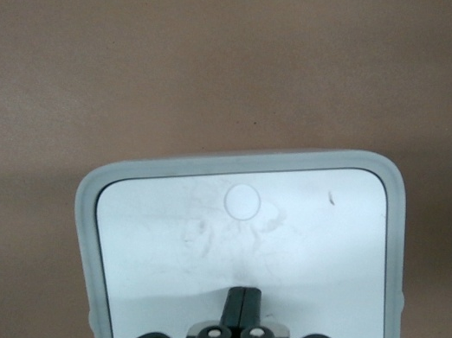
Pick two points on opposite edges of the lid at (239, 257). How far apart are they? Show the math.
Actual size: about 14.0 cm
Edge pixels: (82, 254), (402, 261)
Size in the image = sqrt((402 - 82)^2 + (261 - 254)^2) = 320 px
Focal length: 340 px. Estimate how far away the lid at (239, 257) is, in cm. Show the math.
Depth = focal length * actual size / size in the image = 340 * 14.0 / 320 = 14.9 cm
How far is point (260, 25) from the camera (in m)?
0.241
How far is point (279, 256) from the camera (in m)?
0.149
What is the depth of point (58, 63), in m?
0.242
